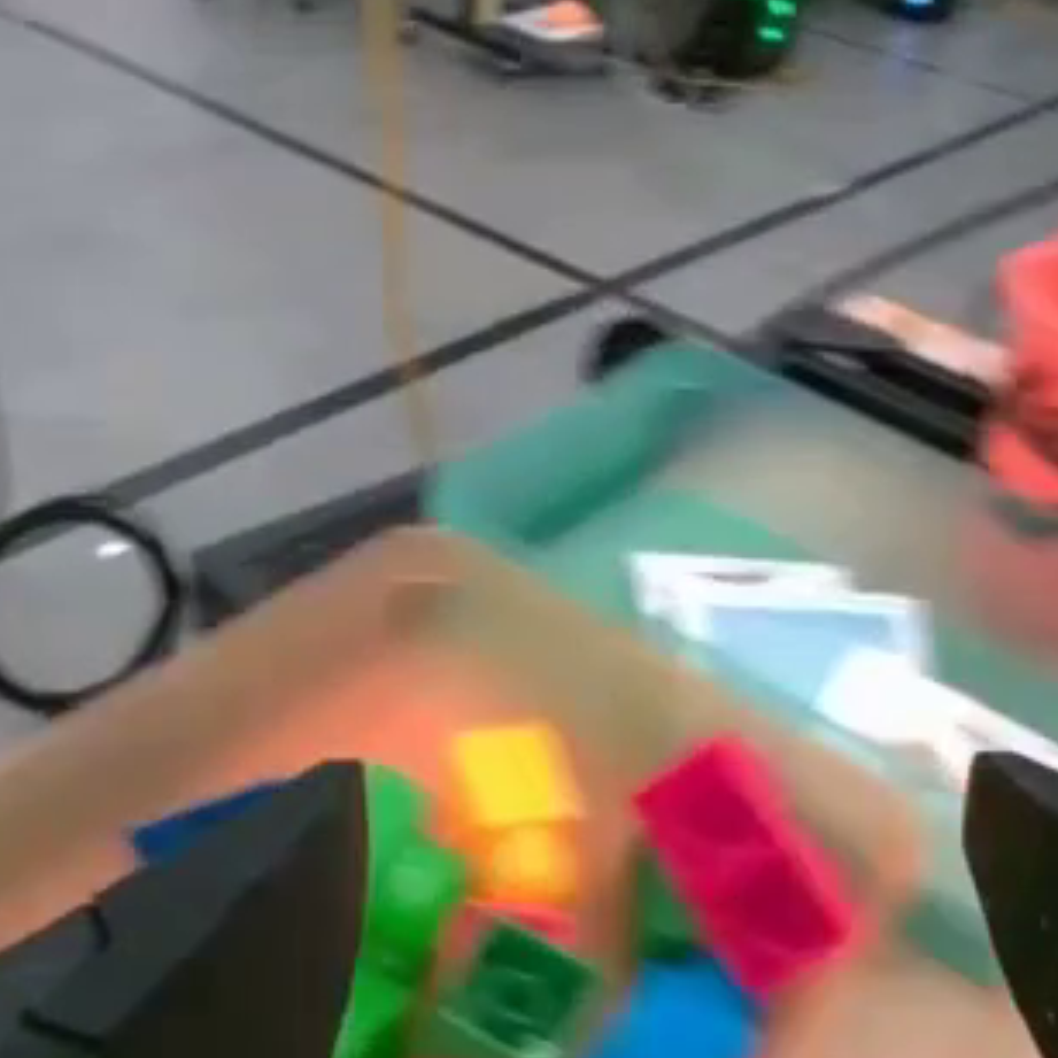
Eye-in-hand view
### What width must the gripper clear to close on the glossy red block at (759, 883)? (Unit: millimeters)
~35 millimeters

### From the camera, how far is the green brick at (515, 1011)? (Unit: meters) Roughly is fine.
~0.26 meters

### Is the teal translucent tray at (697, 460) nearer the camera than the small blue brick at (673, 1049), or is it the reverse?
the small blue brick

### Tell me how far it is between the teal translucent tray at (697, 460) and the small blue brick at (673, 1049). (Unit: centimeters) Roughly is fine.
~31 centimeters

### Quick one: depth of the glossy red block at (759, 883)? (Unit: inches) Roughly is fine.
~11 inches

